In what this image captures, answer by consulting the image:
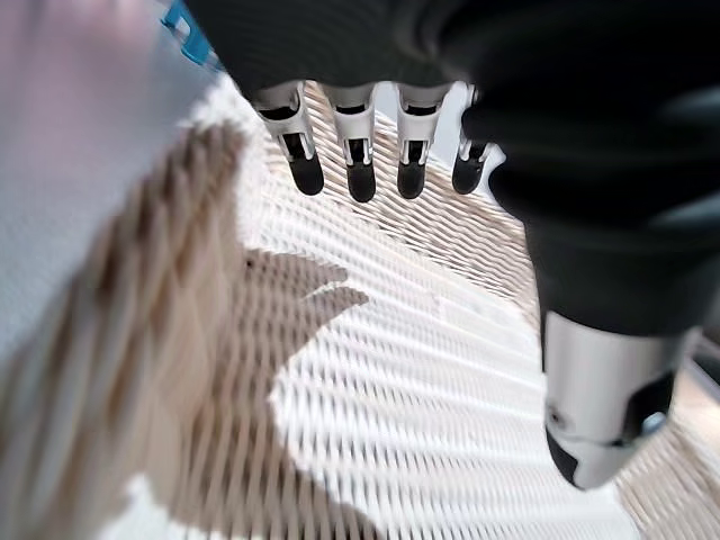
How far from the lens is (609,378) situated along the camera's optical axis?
0.06 m

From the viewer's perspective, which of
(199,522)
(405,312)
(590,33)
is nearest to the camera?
(590,33)

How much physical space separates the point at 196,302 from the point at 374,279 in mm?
120

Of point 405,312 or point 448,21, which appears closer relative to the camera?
point 448,21

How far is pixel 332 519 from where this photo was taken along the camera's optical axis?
115 millimetres

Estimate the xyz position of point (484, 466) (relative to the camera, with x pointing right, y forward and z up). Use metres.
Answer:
(0.059, 0.179, -0.089)

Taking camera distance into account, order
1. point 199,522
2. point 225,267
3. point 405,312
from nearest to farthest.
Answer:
point 199,522
point 225,267
point 405,312

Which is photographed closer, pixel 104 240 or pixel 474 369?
pixel 104 240

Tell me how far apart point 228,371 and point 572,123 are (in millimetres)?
120

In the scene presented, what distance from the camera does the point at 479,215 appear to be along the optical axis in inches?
9.95

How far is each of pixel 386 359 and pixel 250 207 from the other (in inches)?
4.12

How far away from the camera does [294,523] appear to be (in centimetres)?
10.7

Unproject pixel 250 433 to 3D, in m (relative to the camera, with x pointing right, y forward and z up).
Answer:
(-0.038, 0.116, -0.047)

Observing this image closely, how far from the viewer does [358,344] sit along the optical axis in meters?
0.18

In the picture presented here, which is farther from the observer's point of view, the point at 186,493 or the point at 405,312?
the point at 405,312

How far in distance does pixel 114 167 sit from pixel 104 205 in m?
0.02

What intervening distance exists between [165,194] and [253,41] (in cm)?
4.3

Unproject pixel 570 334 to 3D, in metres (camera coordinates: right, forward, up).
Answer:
(0.036, 0.063, -0.008)

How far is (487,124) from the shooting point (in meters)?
0.06

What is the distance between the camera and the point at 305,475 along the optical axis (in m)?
0.12

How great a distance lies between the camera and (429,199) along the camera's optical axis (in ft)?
0.78

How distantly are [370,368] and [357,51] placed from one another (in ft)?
0.44

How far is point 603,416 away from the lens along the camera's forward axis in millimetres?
68
